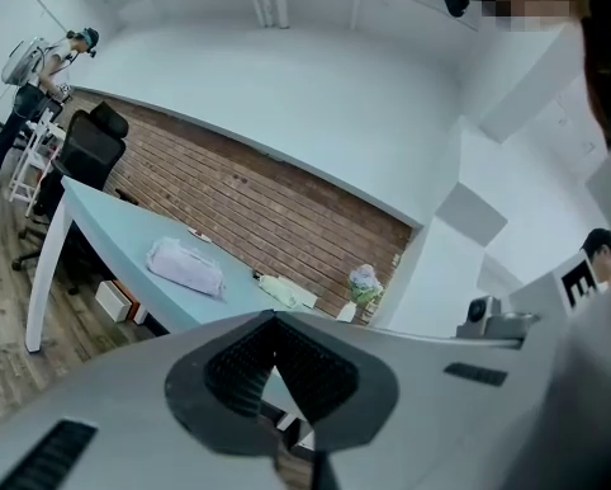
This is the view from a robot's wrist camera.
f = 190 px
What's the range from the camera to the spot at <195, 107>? Around 40.8 inches.
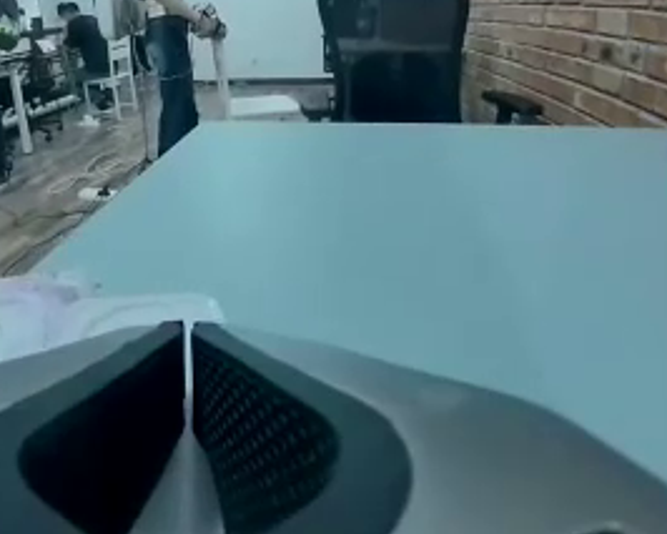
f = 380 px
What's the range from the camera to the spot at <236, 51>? Around 170.4 inches.
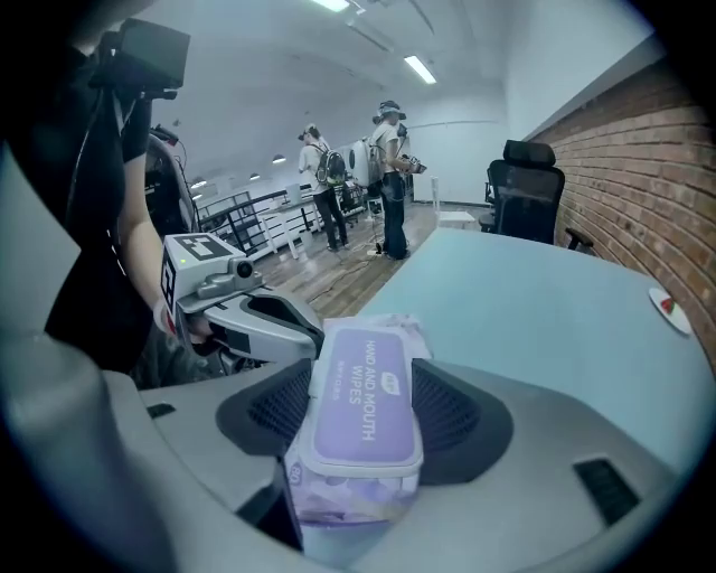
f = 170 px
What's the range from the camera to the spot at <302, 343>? Around 5.0 inches.
